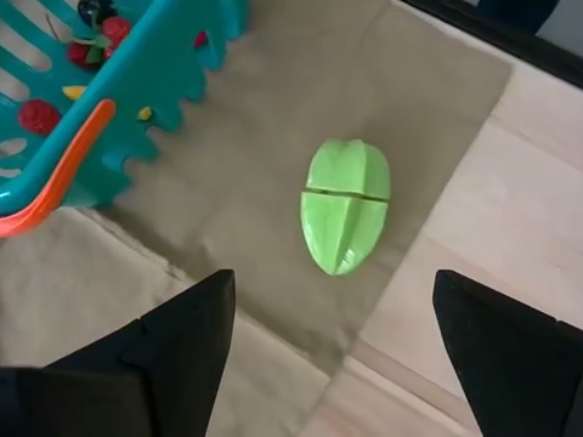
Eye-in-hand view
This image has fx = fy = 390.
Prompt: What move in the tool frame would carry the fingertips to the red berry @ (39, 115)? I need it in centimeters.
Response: 18.9 left, then 3.3 up, then 17.0 forward

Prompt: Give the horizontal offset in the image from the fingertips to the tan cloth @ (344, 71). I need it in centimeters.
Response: 1.4 right

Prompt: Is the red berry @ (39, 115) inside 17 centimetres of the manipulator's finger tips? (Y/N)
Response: N

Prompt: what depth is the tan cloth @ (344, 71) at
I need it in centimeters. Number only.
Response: 26.9

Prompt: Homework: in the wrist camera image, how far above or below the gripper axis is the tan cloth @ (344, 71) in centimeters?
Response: 6.1 up

